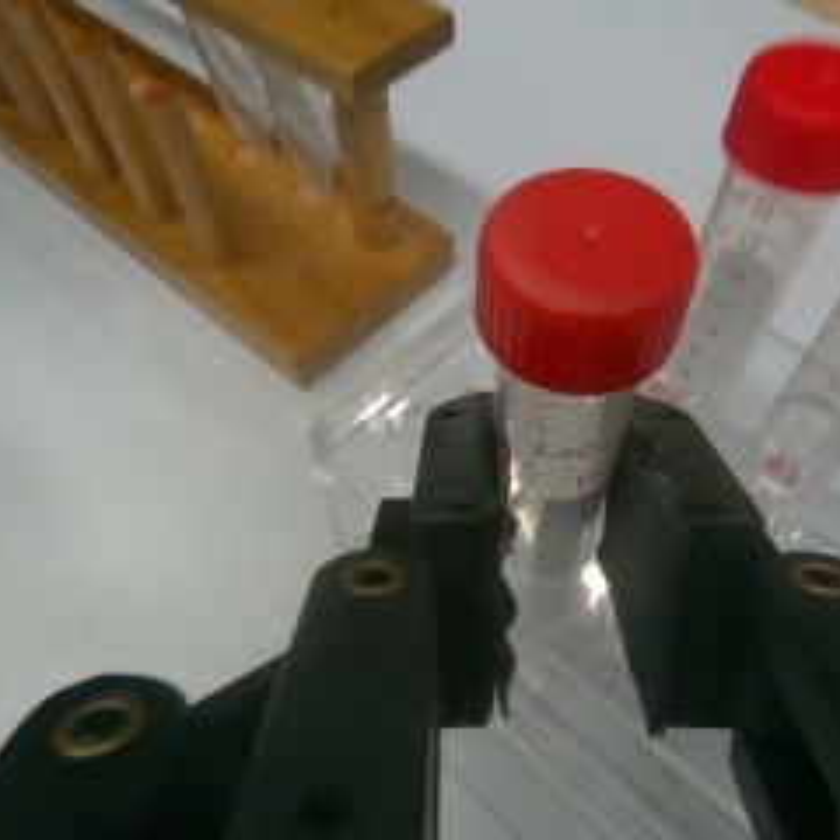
Depth from the camera, the light wooden test-tube rack near 302,267 as reference: is the red cap near 586,236 closer or farther?

closer

Relative to the red cap near 586,236, which way is the light wooden test-tube rack near 302,267 in the photo: right or left?

left

Is a gripper opening of 1.6 in wide enough to fit around the red cap near 586,236? Return a boolean.

true

